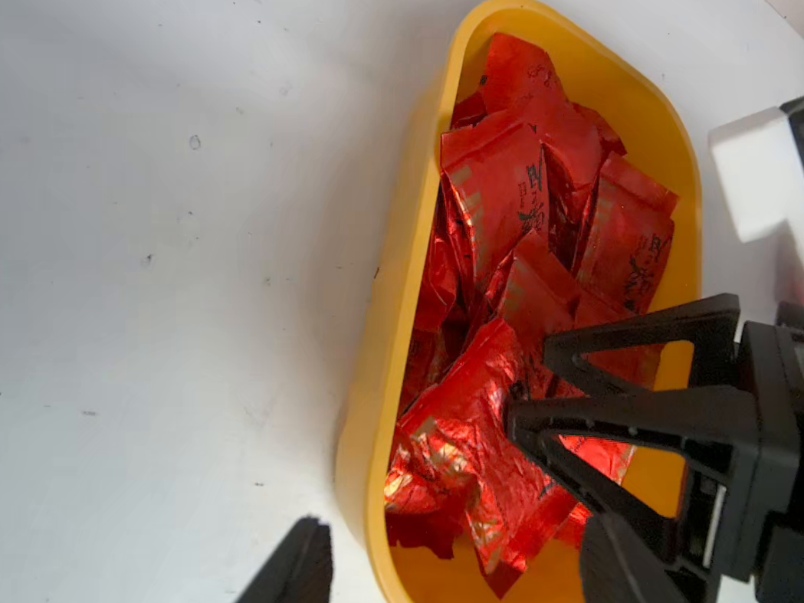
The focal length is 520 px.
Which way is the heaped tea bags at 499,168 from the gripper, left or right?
I'd say right.
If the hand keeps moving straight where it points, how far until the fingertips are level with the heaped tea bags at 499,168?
About 13.1cm, forward only.
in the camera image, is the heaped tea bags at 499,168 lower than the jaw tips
No.
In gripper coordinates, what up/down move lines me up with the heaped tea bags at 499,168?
You'd move 2.1cm up.
